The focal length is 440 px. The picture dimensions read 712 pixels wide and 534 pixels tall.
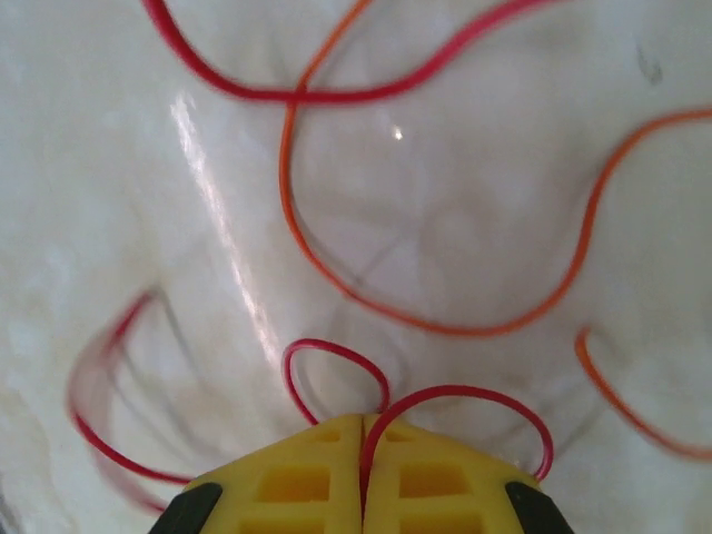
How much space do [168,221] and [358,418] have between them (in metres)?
0.058

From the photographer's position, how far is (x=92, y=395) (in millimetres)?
105

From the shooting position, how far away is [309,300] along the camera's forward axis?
0.308 feet

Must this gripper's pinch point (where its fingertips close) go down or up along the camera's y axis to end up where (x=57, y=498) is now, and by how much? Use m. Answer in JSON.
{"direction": "down", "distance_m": 0.023}

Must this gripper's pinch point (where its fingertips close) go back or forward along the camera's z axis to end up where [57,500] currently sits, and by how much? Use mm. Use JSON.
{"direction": "forward", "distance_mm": 18}

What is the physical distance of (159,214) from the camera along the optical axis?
0.095 m

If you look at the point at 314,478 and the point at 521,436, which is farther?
the point at 521,436

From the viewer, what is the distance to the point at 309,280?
0.093m

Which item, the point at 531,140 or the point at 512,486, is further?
the point at 531,140

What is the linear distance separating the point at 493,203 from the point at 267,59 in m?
0.053

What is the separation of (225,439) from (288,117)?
0.074 m

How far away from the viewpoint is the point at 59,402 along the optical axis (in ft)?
0.349

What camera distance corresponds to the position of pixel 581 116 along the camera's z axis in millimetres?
81

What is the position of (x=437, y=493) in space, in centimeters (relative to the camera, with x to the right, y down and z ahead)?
(1.4, 3.7, 7.3)

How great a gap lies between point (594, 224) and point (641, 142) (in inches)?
0.66

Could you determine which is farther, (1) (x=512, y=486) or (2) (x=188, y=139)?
(2) (x=188, y=139)

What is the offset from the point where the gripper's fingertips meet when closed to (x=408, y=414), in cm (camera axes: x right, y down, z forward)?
(1.1, -0.4, 0.3)

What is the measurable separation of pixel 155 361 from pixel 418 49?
88 millimetres

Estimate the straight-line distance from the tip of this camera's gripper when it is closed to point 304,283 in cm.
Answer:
3.5

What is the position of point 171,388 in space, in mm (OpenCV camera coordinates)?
(-43, 27, 102)

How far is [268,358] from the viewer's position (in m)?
0.097

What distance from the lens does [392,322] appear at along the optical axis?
9.3 cm

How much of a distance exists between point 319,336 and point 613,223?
6.3 centimetres

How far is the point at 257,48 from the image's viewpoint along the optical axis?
0.282 feet

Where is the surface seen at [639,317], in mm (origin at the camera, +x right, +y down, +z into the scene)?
(56, 9, 86)
